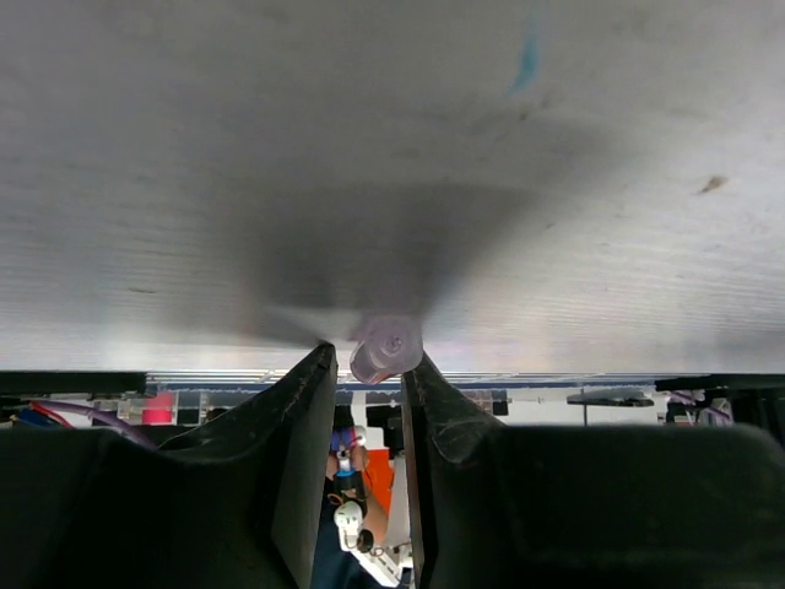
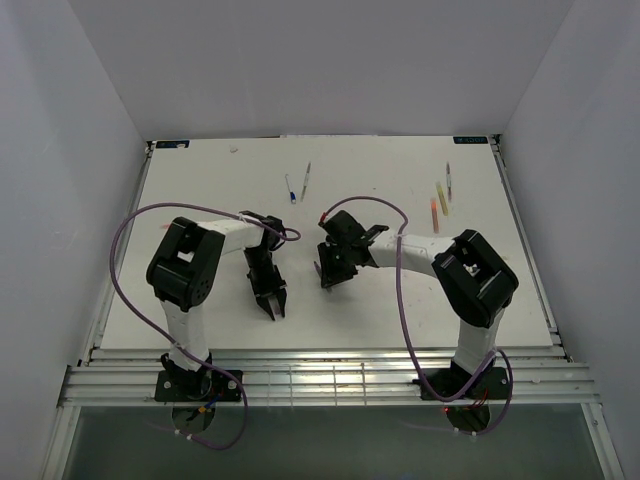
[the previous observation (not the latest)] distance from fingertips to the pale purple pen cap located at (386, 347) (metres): 0.039
